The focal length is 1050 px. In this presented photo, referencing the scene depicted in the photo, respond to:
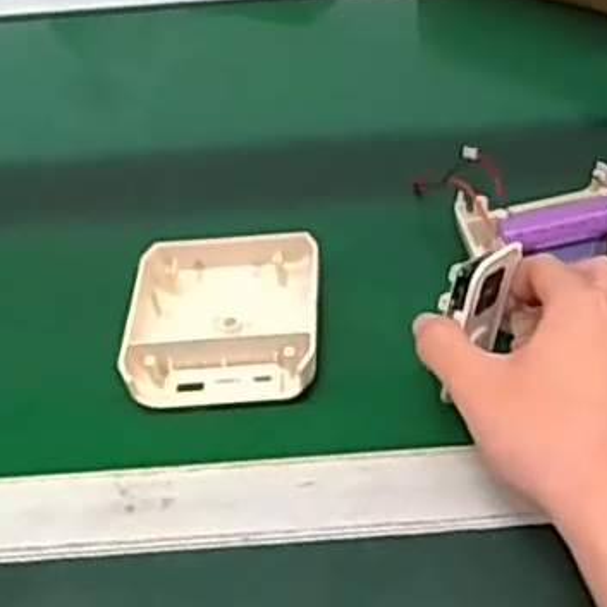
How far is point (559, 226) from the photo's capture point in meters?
0.51

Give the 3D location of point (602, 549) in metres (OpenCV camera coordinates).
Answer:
(0.105, 0.086, 0.371)

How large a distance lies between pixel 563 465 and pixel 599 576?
0.134 feet

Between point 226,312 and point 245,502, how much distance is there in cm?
11.7

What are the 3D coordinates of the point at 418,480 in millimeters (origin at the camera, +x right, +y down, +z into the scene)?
(51, 77, 468)

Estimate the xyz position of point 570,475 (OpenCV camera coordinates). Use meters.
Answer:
(0.098, 0.063, 0.387)

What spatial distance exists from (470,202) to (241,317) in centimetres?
13.3

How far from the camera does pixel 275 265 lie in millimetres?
560

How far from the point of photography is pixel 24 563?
0.47 meters

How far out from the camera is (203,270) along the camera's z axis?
0.57m

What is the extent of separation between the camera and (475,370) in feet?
1.41

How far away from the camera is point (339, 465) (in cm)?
47.9

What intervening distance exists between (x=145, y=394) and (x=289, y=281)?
0.319 ft

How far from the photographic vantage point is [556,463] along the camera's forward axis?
392 millimetres

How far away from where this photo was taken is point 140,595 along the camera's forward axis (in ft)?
1.48

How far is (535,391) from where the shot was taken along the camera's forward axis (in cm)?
40.7
